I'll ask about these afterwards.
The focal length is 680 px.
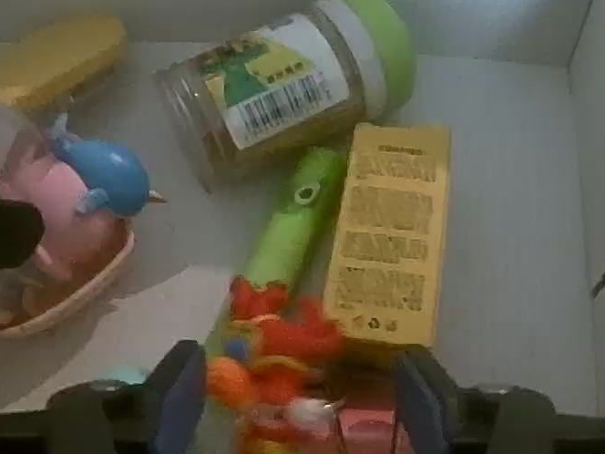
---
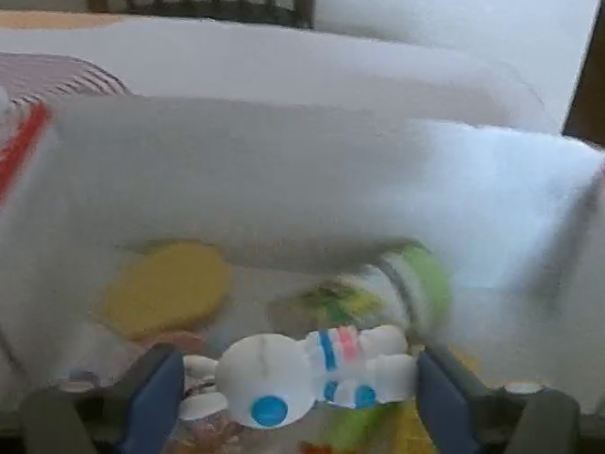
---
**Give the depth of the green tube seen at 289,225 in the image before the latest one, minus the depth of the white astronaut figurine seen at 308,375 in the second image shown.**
7.3cm

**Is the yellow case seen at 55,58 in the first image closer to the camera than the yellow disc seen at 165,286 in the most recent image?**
yes

